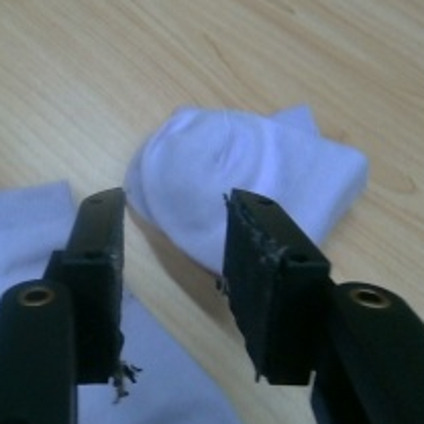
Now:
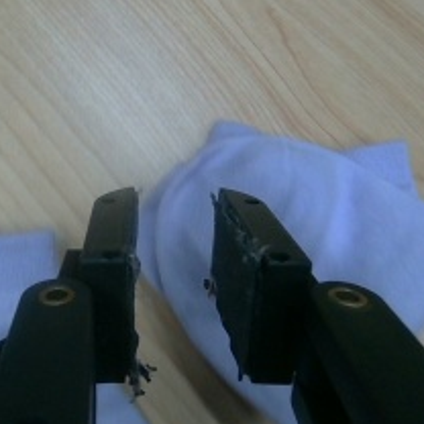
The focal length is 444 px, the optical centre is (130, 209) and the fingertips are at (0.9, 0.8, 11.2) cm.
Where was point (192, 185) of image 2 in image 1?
[163, 142]
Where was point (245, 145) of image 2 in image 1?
[197, 115]
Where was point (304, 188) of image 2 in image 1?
[241, 136]
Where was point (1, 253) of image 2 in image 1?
[29, 201]
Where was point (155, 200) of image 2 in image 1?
[137, 159]
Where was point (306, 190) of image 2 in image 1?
[242, 137]
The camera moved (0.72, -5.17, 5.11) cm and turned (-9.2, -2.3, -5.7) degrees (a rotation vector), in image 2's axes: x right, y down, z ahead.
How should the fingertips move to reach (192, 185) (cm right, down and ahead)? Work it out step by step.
Match in image 1: (163, 142)
Lens distortion: small
With the camera's turn undone = (163, 142) rotated by (9.2, 2.3, 5.7) degrees = (193, 71)
Disparity in y = 71 − 185 = -114 px
Pixels from centre = 71 − 209 = -138 px
Depth = (focal length × move down − pixels from centre × move ahead) / disparity = (444 × (-5.17) − (-138) × 5.11) / (-114) = (-2295.48 − (-705.18)) / (-114) = -1590.3 / (-114) = 13.9 cm
Right of the camera = (x − centre x) × depth / focal length = (192 − 130) × 13.9 / 444 = 1.9 cm
Down from the camera = (y − centre y) × depth / focal length = (185 − 209) × 13.9 / 444 = -0.8 cm
Offset = (right, down, depth) − fingertips = (1.9, -0.8, 13.9) − (0.9, 0.8, 11.2) = (1.0, -1.6, 2.7) cm
Between the fingers? no
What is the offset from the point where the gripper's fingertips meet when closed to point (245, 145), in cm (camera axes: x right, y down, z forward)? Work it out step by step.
Match in image 1: (197, 115)
Lens distortion: small
With the camera's turn undone = (197, 115) rotated by (9.2, 2.3, 5.7) degrees = (232, 45)
Disparity in y = 45 − 145 = -100 px
Pixels from centre = 45 − 209 = -164 px
Depth = (focal length × move down − pixels from centre × move ahead) / disparity = (444 × (-5.17) − (-164) × 5.11) / (-100) = (-2295.48 − (-838.04)) / (-100) = -1457.44 / (-100) = 14.6 cm
Right of the camera = (x − centre x) × depth / focal length = (245 − 130) × 14.6 / 444 = 3.8 cm
Down from the camera = (y − centre y) × depth / focal length = (145 − 209) × 14.6 / 444 = -2.1 cm
Offset = (right, down, depth) − fingertips = (3.8, -2.1, 14.6) − (0.9, 0.8, 11.2) = (2.9, -2.9, 3.4) cm
Between the fingers? no
